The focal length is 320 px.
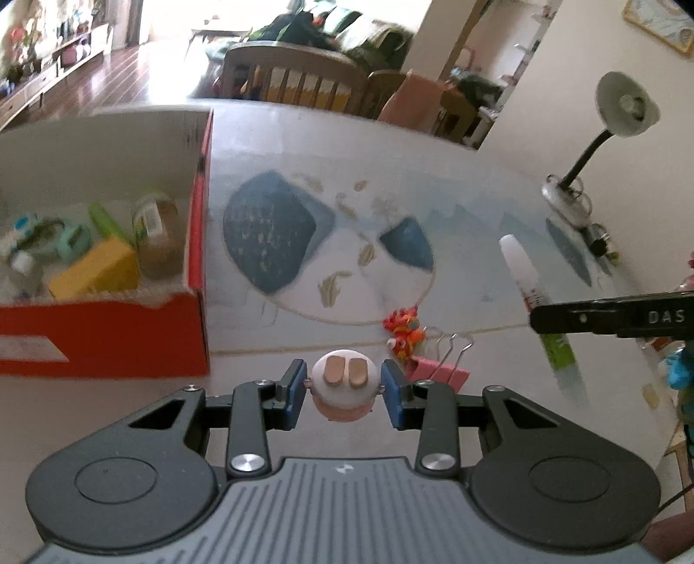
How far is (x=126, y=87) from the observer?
192.6cm

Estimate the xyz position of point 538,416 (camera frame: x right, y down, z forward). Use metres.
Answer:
(0.054, 0.035, 0.074)

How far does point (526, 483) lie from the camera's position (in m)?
0.048

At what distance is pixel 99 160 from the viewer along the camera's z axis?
24.0 centimetres

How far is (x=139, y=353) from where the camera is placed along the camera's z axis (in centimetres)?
16.9

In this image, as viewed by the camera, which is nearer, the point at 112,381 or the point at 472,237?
the point at 112,381

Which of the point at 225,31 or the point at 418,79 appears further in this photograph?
the point at 225,31

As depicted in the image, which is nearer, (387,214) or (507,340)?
(507,340)

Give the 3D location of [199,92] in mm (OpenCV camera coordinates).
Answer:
(-1161, -1586, 2077)

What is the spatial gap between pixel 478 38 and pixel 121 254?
508.3 centimetres

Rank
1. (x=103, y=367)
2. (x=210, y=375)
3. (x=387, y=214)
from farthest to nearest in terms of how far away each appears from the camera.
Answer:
(x=387, y=214) > (x=210, y=375) > (x=103, y=367)

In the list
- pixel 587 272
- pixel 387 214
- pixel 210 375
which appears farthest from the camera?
pixel 587 272

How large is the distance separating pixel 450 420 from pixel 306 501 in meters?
0.045

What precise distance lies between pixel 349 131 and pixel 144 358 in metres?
0.501

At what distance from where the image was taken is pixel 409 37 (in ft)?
5.144

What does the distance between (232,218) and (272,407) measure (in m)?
0.268

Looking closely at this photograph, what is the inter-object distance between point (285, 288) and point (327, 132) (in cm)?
34.1

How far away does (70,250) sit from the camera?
0.700 ft

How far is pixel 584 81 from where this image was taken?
0.696 m

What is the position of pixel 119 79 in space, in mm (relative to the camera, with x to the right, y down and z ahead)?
(-2097, -1971, 2013)

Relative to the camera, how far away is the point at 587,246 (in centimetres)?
61.4

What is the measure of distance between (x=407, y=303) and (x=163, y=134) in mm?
294

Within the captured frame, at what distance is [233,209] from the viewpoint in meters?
0.330
